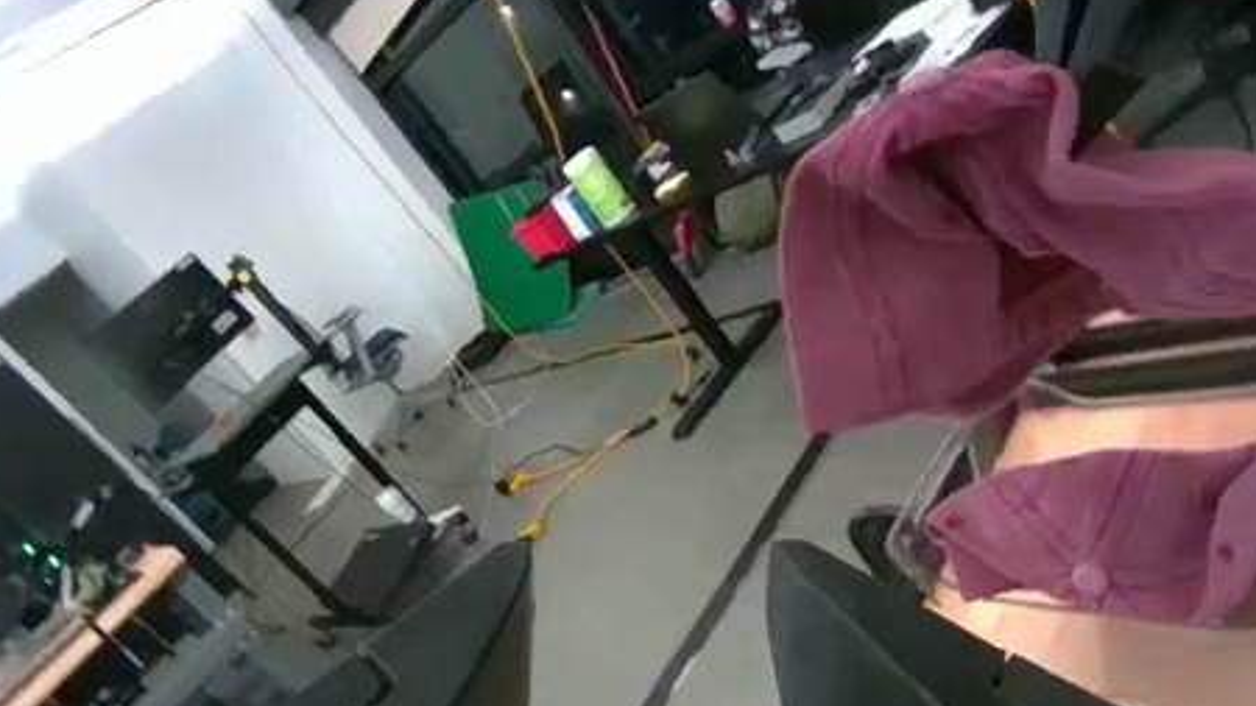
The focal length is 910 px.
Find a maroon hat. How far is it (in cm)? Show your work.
Pixel: (1145, 531)
Endpoints: (1159, 454), (1166, 621)
Span in the image = sqrt((1166 - 1159)^2 + (621 - 454)^2) = 167 px
Real span: about 7.9 cm
Depth = focal length * real span / span in the image = 910 * 7.9 / 167 = 43.0 cm
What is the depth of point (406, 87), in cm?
491.7
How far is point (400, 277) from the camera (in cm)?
509.1
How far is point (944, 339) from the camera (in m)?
0.37
